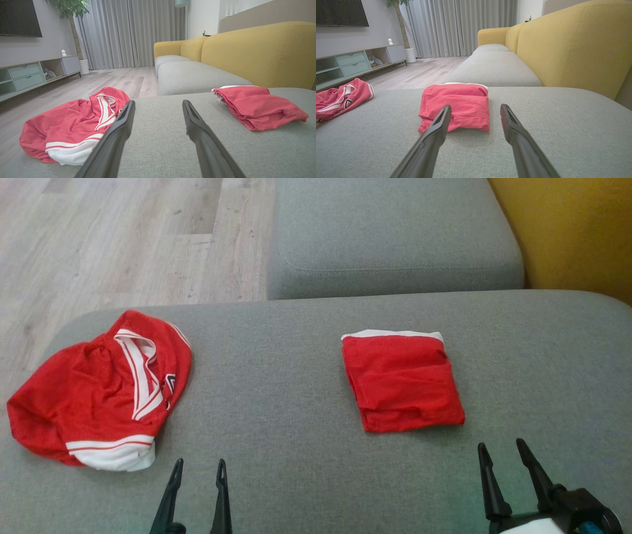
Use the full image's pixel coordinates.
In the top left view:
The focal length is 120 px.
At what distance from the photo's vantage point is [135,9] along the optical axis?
3207mm

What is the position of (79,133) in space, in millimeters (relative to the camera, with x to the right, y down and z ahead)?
(-165, 82, 249)

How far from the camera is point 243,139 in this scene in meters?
0.24

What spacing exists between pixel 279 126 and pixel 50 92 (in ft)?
8.43

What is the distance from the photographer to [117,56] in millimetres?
3586

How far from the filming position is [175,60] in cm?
187.7

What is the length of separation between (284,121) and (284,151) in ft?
0.24

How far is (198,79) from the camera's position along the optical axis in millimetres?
758

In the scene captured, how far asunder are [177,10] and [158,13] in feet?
1.77

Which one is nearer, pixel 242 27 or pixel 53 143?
pixel 53 143

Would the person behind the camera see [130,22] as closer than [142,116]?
No

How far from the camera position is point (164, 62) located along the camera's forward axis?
1749 mm

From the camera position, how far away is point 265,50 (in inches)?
27.50

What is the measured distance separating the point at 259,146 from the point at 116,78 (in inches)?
96.31

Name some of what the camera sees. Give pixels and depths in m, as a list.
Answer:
- TV cabinet (29, 73): 1.547 m

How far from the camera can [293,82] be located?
2.136ft

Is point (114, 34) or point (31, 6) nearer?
point (31, 6)

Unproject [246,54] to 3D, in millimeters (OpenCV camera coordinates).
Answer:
(633, -289, 847)
